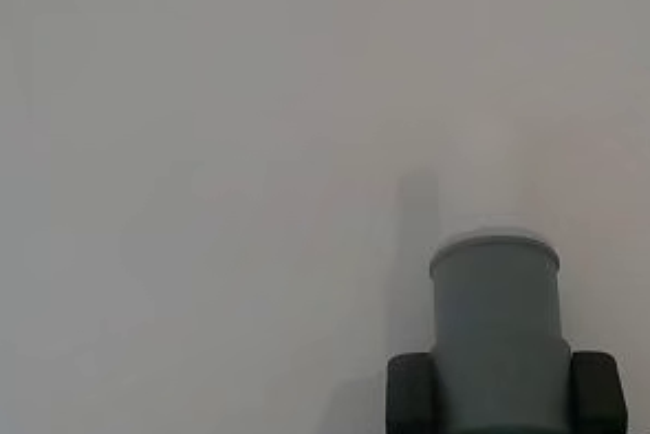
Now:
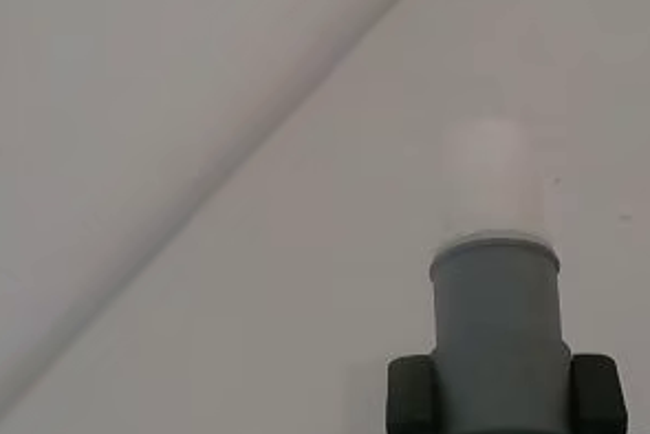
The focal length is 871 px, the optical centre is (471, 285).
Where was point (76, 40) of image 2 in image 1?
out of view
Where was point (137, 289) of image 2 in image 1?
out of view
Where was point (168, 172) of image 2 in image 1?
out of view
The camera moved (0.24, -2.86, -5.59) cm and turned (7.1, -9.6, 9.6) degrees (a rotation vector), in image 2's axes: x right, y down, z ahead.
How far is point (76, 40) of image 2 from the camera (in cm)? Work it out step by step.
Match in image 1: out of view, so can't triangulate
Estimated depth ≈ 33.9 cm
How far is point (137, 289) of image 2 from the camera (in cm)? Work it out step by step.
Match in image 1: out of view, so can't triangulate
Estimated depth ≈ 31.5 cm
